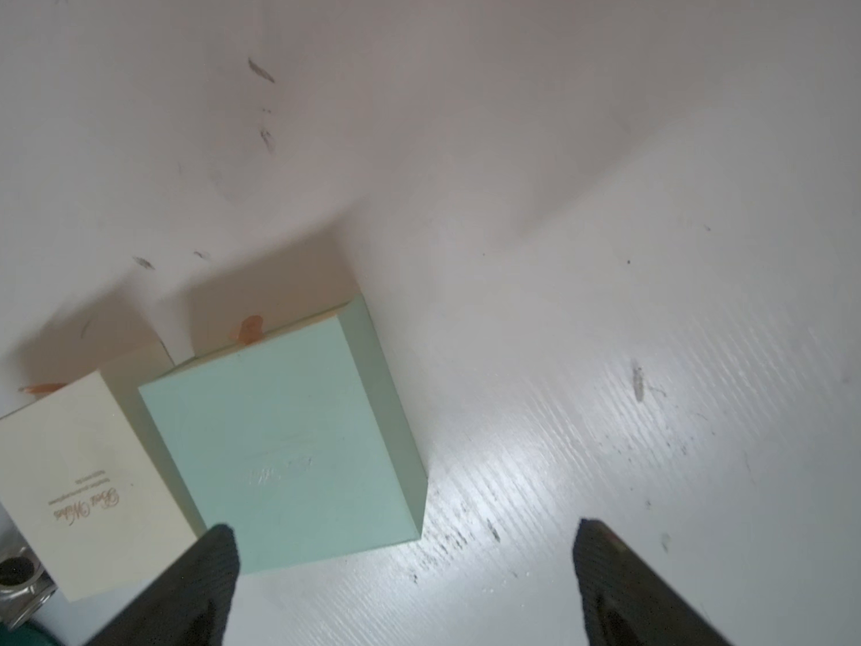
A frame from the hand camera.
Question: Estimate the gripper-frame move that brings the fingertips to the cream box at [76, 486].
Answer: Left 0.141 m / down 0.046 m / forward 0.061 m

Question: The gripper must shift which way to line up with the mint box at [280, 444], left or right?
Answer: Left

